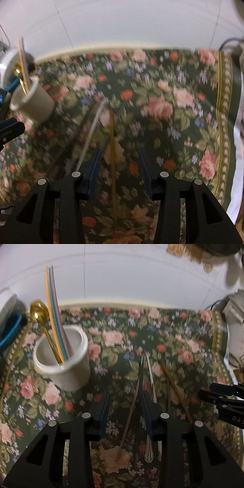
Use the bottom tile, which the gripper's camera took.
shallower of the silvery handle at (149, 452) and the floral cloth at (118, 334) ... The silvery handle.
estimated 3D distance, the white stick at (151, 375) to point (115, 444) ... 16.2cm.
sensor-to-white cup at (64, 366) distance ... 13.7cm.
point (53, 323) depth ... 15.8cm.
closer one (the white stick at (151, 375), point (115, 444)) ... Point (115, 444).
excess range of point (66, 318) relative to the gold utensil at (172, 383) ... 8.0cm.
